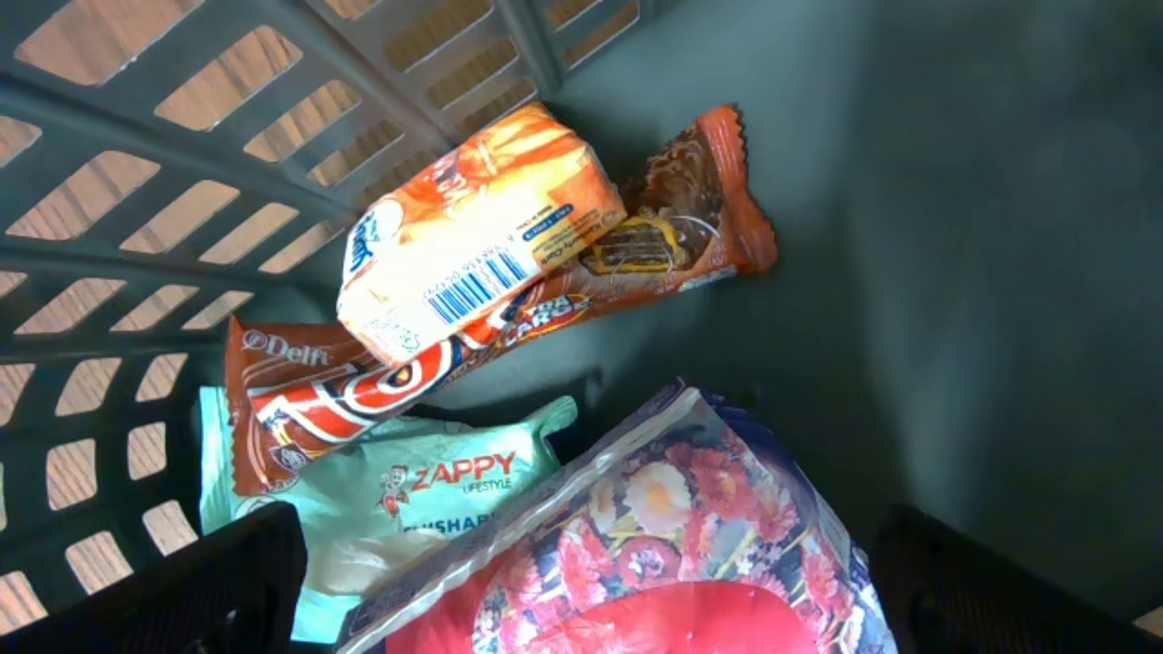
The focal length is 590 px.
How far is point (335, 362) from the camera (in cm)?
17.5
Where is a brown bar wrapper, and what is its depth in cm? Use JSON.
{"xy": [300, 393], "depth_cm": 16.0}
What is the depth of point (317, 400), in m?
0.159
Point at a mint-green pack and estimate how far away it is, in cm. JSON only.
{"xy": [429, 500], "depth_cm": 17.2}
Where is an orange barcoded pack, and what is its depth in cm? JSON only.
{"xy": [482, 229], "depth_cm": 14.8}
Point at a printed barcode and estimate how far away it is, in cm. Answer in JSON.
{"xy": [464, 287], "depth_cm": 15.1}
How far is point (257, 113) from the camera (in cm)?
11.7
